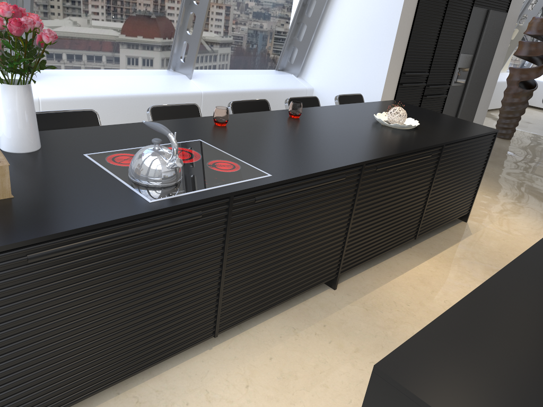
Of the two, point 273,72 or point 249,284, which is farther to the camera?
point 273,72

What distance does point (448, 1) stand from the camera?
206 inches

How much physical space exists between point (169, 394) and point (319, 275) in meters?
1.08

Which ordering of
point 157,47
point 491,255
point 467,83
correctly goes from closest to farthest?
point 491,255 < point 157,47 < point 467,83

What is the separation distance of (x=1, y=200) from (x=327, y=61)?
4558mm

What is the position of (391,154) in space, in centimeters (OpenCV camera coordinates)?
(71, -29, 278)

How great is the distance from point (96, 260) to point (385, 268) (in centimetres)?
217

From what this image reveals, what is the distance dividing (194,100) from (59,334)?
11.1 feet

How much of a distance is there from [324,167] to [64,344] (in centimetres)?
142

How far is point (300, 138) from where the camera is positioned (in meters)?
2.82

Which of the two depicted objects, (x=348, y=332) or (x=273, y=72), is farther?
(x=273, y=72)

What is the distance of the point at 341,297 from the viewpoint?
2873 millimetres

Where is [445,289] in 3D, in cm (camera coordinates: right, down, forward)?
(116, 57, 312)

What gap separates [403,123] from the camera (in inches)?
137

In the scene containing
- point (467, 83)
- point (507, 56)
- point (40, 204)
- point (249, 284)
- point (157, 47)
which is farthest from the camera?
point (507, 56)

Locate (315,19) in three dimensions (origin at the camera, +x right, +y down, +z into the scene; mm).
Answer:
(507, -2135, 5450)

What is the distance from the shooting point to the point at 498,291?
1.51 meters

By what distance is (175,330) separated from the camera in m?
2.04

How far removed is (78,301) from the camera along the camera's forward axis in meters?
1.64

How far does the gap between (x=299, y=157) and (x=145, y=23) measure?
109 inches

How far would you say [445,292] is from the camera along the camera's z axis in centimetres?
309

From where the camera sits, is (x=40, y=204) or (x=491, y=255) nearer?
(x=40, y=204)

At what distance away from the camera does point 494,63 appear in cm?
667
